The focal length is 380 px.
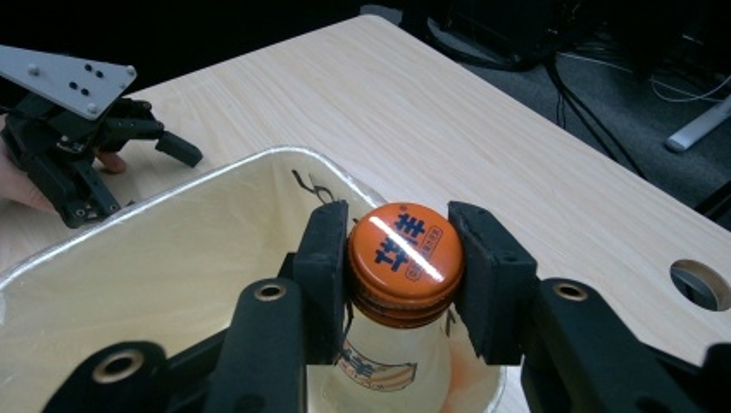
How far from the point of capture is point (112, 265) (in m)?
0.17

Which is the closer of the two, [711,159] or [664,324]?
[664,324]

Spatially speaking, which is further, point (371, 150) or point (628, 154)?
point (628, 154)

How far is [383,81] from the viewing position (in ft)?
1.60

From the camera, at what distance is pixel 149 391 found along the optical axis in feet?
0.18

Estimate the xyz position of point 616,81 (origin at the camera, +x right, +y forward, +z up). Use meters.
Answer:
(1.093, 1.616, 0.542)

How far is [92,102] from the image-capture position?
253mm

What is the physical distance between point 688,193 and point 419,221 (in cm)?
156.2

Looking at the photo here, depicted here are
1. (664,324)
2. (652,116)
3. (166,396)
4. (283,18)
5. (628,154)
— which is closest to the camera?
(166,396)

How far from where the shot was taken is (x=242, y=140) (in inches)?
16.07

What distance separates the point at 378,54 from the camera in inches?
20.71

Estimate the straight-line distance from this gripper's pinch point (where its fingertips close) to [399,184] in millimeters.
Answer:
270

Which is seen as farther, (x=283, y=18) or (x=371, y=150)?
(x=283, y=18)

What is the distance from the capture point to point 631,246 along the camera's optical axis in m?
0.35

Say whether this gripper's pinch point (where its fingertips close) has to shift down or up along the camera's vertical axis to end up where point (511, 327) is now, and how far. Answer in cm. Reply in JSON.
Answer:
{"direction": "down", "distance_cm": 1.8}

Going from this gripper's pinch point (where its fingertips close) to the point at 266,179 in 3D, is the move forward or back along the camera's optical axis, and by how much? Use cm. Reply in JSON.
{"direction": "forward", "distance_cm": 9.4}

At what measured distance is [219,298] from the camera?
24.8 centimetres

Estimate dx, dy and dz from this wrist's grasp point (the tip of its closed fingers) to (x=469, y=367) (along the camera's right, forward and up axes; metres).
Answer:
(0.034, 0.039, -0.059)

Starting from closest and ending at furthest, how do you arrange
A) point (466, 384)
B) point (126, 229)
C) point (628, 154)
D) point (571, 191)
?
point (466, 384) < point (126, 229) < point (571, 191) < point (628, 154)

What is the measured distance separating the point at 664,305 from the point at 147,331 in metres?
0.39

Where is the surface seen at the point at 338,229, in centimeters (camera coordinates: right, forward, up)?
(-0.6, 8.7, -0.5)

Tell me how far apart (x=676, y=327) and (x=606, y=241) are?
0.279ft

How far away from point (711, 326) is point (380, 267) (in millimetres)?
364

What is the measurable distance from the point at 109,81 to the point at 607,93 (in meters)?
1.81

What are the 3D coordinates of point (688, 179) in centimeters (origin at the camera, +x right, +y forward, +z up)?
(111.1, 127.5, 9.0)

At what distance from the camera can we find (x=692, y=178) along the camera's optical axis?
4.200 feet

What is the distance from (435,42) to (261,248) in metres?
1.59
